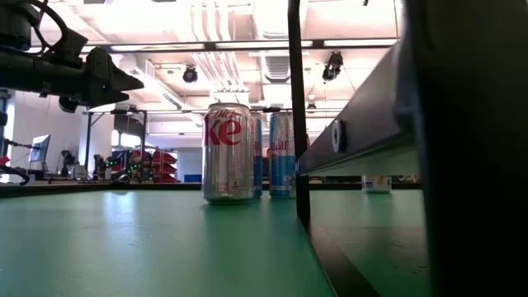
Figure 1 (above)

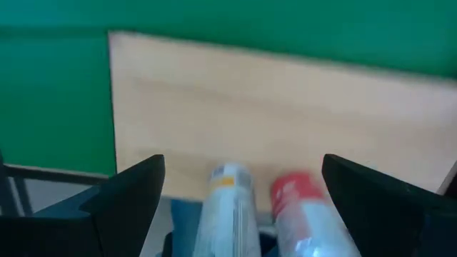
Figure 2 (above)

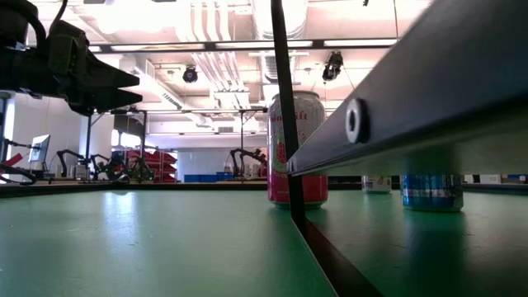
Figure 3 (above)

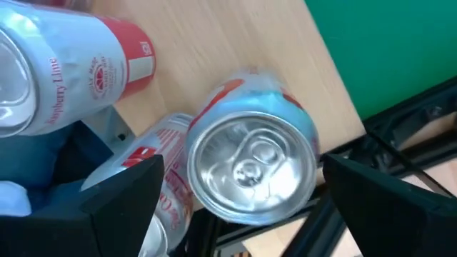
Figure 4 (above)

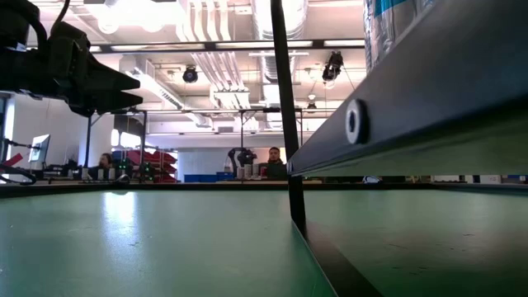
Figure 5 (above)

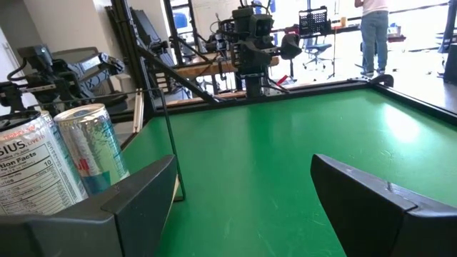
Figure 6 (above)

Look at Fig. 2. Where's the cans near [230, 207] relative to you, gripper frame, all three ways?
0.9 centimeters to the left, then 8.5 centimeters down, then 7.8 centimeters forward
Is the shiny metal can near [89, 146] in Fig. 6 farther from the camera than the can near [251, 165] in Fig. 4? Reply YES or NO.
YES
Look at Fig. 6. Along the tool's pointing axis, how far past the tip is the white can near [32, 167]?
6.5 centimeters
